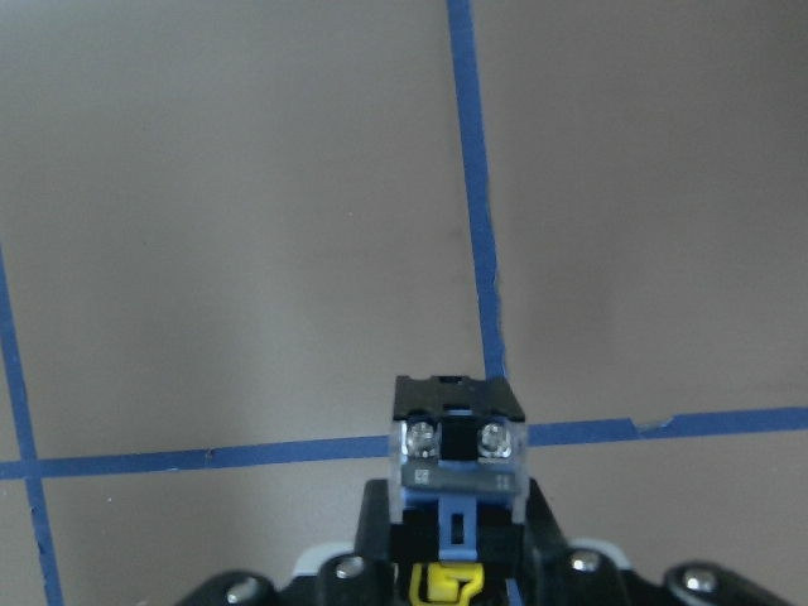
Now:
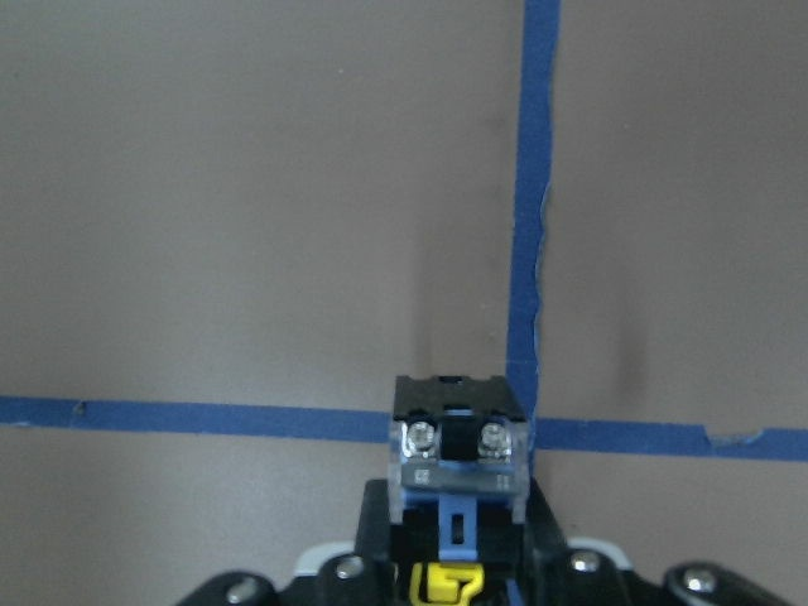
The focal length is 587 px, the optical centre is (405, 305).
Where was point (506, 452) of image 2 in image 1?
moved
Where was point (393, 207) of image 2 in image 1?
[397, 297]
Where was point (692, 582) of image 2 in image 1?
on the gripper
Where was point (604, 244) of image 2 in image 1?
[540, 303]
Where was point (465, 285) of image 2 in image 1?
[452, 342]
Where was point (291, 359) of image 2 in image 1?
[343, 405]
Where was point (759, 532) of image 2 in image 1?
[682, 488]
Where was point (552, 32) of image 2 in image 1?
[484, 169]
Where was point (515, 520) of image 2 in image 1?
on the gripper
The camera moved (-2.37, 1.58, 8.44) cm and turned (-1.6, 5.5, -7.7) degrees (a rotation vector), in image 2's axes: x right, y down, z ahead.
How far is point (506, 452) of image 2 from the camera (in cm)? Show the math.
Same point in image 1: it moved, so can't triangulate
Depth by eye ≈ 12.6 cm
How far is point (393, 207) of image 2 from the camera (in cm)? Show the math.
Same point in image 1: (397, 297)
Lens distortion: small
With the camera's turn undone = (397, 297) rotated by (1.6, -5.5, 7.7) degrees = (343, 276)
Shift in y = 276 - 207 = 69 px
Pixels from centre = 276 - 305 = -29 px
Depth = (focal length × move down - pixels from centre × move ahead) / shift = (587 × 1.58 - (-29) × 8.44) / 69 = (927.46 - (-244.76)) / 69 = 1172.22 / 69 = 17.0 cm
